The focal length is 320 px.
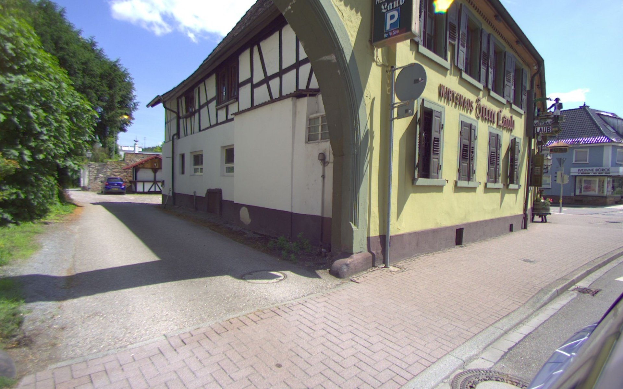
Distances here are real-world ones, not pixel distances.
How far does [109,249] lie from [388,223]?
5.14 metres

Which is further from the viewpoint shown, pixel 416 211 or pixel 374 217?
pixel 416 211

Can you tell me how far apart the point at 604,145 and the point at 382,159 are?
40.5 metres

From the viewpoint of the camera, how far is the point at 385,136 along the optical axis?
224 inches

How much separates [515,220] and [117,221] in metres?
12.5

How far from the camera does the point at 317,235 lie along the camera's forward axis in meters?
6.54

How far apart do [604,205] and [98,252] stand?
42.7m

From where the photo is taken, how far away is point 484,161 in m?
8.74

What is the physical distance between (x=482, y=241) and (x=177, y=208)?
1137cm

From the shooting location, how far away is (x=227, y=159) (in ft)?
36.5

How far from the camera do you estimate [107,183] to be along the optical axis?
90.4ft

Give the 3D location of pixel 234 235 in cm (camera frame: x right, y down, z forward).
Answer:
(-178, 105, 788)

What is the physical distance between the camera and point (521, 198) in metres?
11.3

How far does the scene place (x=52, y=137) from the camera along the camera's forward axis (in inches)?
305

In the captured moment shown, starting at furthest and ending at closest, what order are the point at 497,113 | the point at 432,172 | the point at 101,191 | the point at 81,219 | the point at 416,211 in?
the point at 101,191, the point at 81,219, the point at 497,113, the point at 432,172, the point at 416,211

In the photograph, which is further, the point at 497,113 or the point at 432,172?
the point at 497,113

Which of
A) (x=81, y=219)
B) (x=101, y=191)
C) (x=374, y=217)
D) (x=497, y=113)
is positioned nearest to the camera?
(x=374, y=217)

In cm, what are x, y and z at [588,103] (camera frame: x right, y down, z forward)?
(3409, -1018, 3910)

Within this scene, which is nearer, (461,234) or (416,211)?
(416,211)

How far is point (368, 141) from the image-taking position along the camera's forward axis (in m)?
5.28

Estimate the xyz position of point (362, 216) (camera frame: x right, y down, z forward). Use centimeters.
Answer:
(90, 40, 524)

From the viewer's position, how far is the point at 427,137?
685cm

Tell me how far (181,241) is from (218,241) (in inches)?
31.4
